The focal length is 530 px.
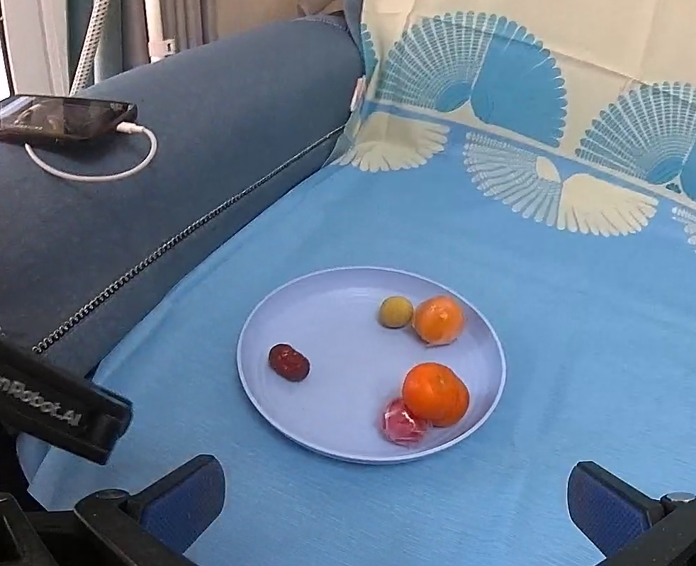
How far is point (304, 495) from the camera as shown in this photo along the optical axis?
313mm

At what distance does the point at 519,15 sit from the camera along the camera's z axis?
2.024 feet

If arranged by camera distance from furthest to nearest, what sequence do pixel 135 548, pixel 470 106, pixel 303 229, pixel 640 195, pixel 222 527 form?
pixel 470 106
pixel 640 195
pixel 303 229
pixel 222 527
pixel 135 548

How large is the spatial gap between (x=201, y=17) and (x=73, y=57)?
11.57 inches

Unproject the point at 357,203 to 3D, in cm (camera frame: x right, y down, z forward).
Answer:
(1.0, -9.1, 60.7)

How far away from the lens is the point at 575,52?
605mm

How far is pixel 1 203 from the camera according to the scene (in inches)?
12.77

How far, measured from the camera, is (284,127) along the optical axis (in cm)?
59.3

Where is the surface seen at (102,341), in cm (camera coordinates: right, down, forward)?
(-19.4, 4.1, 38.5)

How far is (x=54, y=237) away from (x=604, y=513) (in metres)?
0.38

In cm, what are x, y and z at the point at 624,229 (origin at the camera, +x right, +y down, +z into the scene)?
(33.4, -7.2, 58.3)

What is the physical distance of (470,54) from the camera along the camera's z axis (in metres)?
0.66

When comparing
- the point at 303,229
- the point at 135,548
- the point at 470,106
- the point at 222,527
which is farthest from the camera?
the point at 470,106

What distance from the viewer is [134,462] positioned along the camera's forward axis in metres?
0.33

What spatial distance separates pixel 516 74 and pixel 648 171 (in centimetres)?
22.0

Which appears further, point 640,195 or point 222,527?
point 640,195

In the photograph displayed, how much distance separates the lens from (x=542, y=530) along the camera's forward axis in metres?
0.29

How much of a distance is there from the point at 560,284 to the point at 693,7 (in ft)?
1.40

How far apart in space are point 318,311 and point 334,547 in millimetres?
205

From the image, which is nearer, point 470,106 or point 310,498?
point 310,498

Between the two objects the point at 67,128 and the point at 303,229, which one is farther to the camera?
the point at 303,229

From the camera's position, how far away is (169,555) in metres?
0.07

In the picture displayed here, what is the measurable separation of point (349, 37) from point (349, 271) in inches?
17.23
